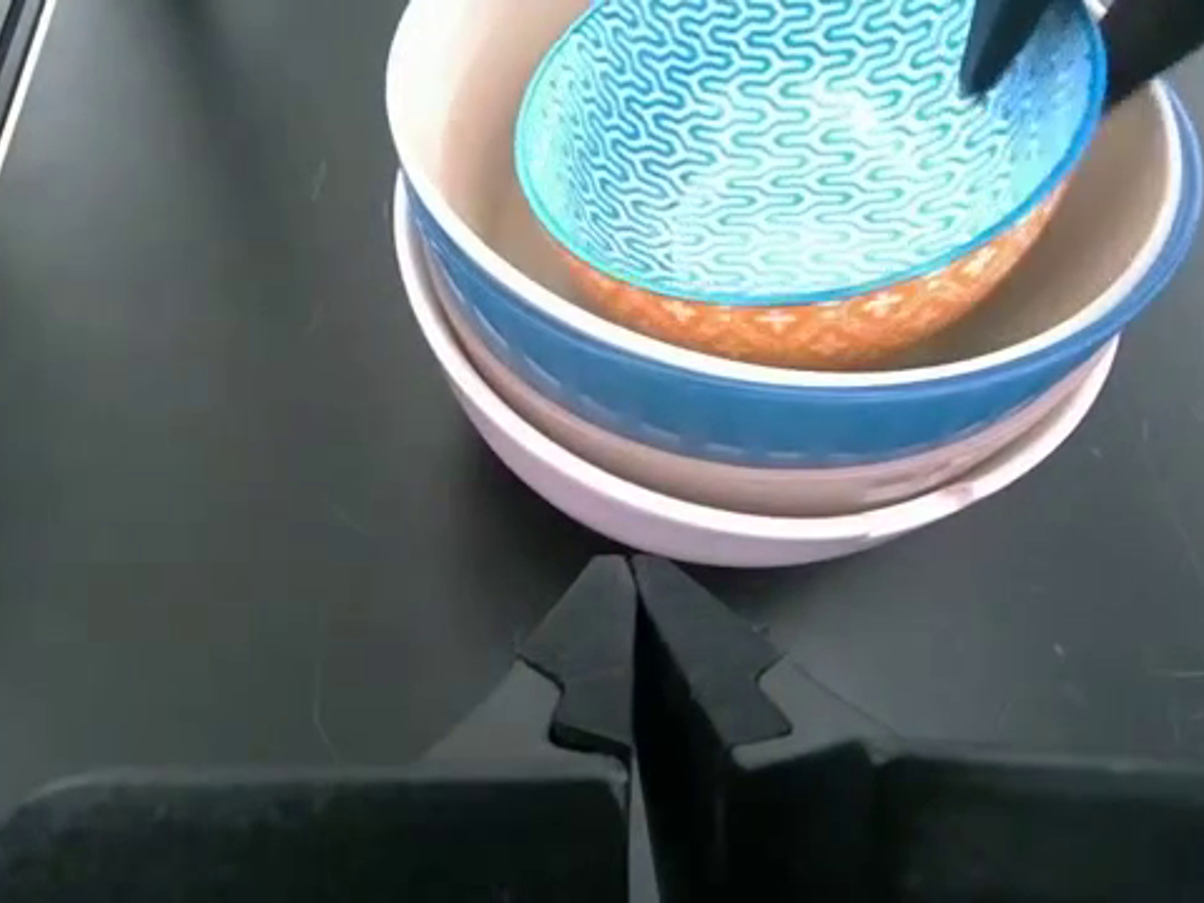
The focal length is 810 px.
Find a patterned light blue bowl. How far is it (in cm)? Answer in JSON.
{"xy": [766, 164], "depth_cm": 20.8}
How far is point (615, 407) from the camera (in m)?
0.162
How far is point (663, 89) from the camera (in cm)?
20.9
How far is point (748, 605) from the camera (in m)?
0.266
